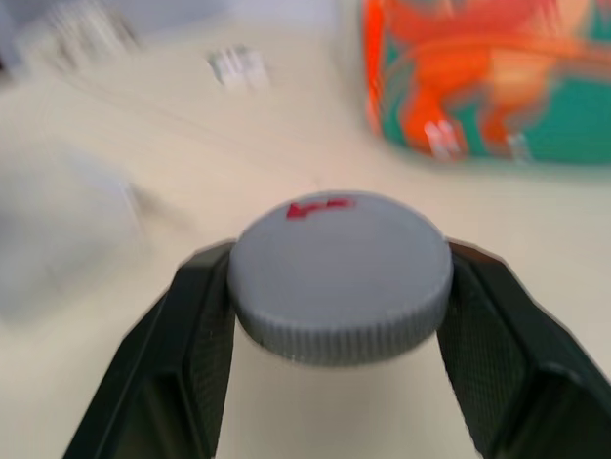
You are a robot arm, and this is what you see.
Query: Measure the straight-line distance from pixel (410,242) to the round grey lid at pixel (340,273). Answer in cm. No need to be exact. Just the number.
Result: 2
Query: the camera and the round grey lid at pixel (340,273) more than 4 cm apart? (yes/no)
Result: Yes
Query: Which one is deeper in the image, pixel (214,259) or pixel (418,51)?
Result: pixel (418,51)
Query: In this image, is pixel (516,306) over 9.9 cm away from the camera? (yes/no)
Result: No
Query: pixel (257,294) further than 4 cm from cam
(yes/no)
Result: Yes
Query: Please give distance of pixel (257,294) from pixel (516,306). Answer in cm. No need to be exact. Just the number.
Result: 5
Query: Let me check the distance from pixel (312,274) to pixel (418,51). Answer in cm. No need to be exact. Just the number.
Result: 25
